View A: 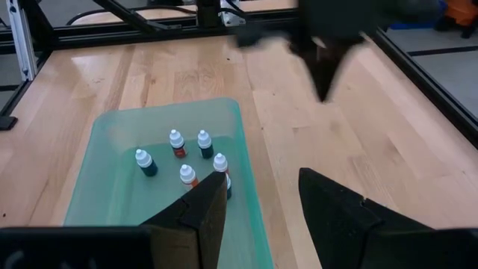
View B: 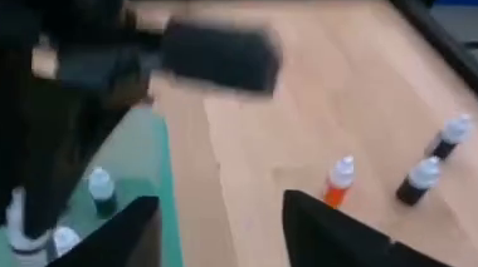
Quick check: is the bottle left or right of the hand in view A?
Left.

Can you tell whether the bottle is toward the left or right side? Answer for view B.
Right.

